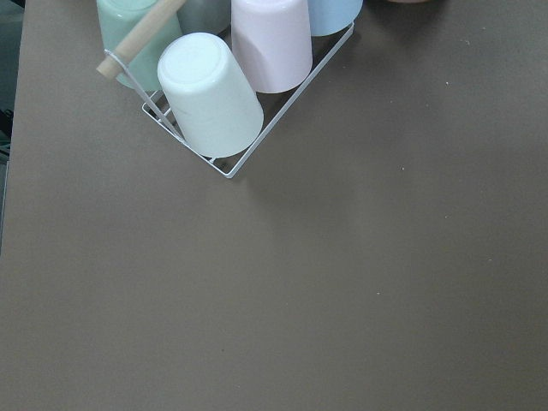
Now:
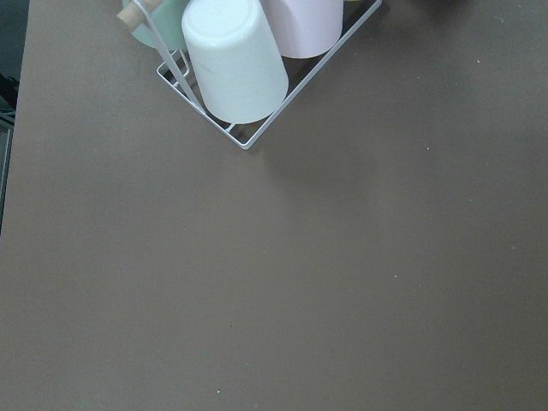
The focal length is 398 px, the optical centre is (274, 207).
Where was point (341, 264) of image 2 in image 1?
[326, 284]
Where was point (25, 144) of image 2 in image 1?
[19, 183]
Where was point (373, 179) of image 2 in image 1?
[353, 201]
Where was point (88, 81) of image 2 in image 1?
[77, 120]
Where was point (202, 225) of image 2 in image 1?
[191, 253]
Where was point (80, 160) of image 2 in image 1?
[72, 196]
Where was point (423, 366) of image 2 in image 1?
[410, 381]
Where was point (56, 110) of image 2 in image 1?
[48, 149]
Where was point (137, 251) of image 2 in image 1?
[129, 282]
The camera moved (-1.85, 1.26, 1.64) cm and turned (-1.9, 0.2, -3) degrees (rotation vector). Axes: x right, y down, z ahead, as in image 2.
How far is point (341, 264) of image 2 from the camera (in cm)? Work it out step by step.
Same point in image 1: (326, 284)
Lens distortion: small
Without the rotation = (326, 284) rotated by (1.9, -0.2, 3) degrees = (321, 273)
Disparity in x = 321 - 341 = -20 px
Pixels from centre = 321 - 274 = 47 px
Depth = (focal length × move right - pixels from centre × move ahead) / disparity = (398 × (-1.85) - 47 × 1.64) / (-20) = (-736.3 - 77.08) / (-20) = -813.38 / (-20) = 40.7 cm
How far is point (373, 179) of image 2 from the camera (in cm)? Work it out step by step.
Same point in image 1: (353, 201)
Lens distortion: small
Without the rotation = (353, 201) rotated by (1.9, -0.2, 3) degrees = (352, 192)
Disparity in x = 352 - 373 = -21 px
Pixels from centre = 352 - 274 = 78 px
Depth = (focal length × move right - pixels from centre × move ahead) / disparity = (398 × (-1.85) - 78 × 1.64) / (-21) = (-736.3 - 127.92) / (-21) = -864.22 / (-21) = 41.2 cm
